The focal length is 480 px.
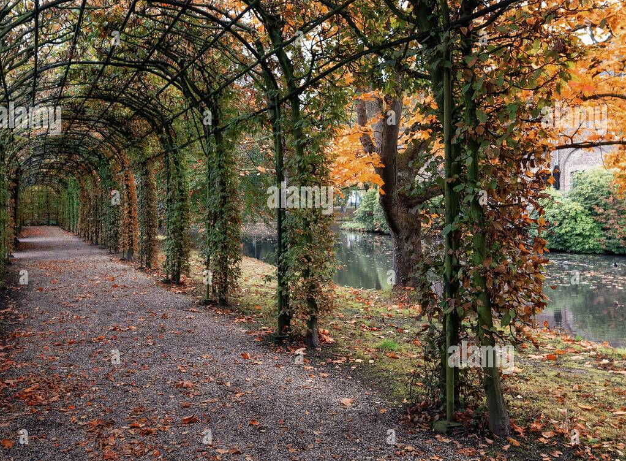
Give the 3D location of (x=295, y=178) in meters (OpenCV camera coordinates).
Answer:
(-0.24, -0.70, 6.46)

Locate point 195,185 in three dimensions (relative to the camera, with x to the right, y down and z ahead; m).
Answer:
(-2.81, -1.08, 11.43)

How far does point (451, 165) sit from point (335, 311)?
18.2ft

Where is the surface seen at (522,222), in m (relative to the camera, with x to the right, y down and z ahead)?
(1.60, -0.06, 3.73)

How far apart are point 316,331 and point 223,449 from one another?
307 cm

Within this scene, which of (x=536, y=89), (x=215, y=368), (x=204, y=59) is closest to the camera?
(x=536, y=89)

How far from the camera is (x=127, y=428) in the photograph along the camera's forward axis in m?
4.03

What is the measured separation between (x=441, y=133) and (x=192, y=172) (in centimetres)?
1136

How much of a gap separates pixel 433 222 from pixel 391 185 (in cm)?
661

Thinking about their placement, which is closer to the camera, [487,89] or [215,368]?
[487,89]

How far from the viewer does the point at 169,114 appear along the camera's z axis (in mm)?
12790

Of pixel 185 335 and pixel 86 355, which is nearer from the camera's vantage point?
pixel 86 355

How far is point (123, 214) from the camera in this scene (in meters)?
17.6

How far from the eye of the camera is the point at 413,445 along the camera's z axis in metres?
3.75

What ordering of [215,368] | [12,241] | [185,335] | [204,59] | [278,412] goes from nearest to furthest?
1. [278,412]
2. [215,368]
3. [185,335]
4. [204,59]
5. [12,241]

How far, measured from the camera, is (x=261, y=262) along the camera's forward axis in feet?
66.0

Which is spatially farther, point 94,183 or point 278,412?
point 94,183

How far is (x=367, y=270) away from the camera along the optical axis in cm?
1961

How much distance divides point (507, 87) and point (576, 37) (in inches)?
21.8

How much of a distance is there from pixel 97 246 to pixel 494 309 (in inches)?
906

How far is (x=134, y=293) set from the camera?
10617 millimetres

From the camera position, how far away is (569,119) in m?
8.75

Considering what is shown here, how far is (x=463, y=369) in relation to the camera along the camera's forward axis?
4.04 m
